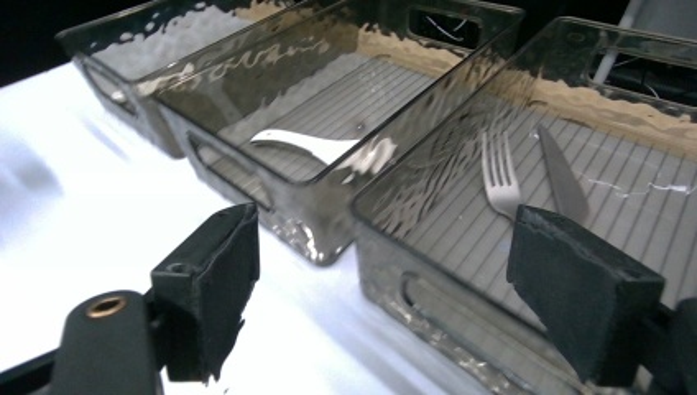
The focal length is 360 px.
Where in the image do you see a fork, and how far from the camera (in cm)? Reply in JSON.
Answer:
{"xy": [500, 183], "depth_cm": 25.9}

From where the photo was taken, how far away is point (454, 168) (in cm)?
25.0

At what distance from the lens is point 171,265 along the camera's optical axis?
0.064 meters

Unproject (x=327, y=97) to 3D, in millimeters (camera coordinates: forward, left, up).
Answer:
(358, 20, 100)

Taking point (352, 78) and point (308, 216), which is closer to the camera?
point (308, 216)

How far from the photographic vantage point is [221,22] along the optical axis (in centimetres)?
44.6

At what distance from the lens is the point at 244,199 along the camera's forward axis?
0.240 metres

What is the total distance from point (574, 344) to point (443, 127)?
0.145 metres

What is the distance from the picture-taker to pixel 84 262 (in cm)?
24.5

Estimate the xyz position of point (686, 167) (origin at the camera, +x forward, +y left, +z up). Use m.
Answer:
(0.257, -0.245, 0.022)

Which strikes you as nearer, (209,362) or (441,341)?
(209,362)

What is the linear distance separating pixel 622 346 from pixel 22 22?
0.702 metres

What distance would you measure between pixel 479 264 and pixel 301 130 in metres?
0.191

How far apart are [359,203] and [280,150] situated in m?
0.161

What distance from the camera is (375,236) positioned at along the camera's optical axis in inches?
5.99

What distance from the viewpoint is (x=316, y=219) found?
194 mm

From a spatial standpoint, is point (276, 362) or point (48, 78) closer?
point (276, 362)

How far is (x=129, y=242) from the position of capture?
9.96 inches

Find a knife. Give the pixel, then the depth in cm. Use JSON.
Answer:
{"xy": [564, 183], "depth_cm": 25.5}
